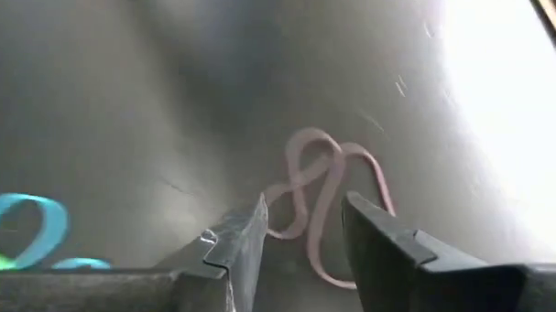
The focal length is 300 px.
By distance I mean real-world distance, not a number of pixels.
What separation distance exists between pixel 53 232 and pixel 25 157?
0.047 m

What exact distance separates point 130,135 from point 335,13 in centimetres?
15.2

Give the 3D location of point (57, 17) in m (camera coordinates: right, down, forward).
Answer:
(-0.141, -0.088, 0.191)

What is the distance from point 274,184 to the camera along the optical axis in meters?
0.161

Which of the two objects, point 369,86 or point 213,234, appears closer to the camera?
point 213,234

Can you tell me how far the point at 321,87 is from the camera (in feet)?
0.596

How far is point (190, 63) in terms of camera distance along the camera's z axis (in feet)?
0.602

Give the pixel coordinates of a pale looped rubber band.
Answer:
(322, 192)

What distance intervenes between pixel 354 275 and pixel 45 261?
148 millimetres

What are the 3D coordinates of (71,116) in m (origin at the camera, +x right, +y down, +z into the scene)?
(-0.117, -0.022, 0.169)

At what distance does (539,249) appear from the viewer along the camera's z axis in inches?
6.10

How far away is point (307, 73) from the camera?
0.184m

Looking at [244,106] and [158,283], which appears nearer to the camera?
[158,283]

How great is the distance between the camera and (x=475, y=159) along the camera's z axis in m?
0.170

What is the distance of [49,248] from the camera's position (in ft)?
0.478

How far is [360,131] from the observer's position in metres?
0.173

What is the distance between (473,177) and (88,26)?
0.823 ft
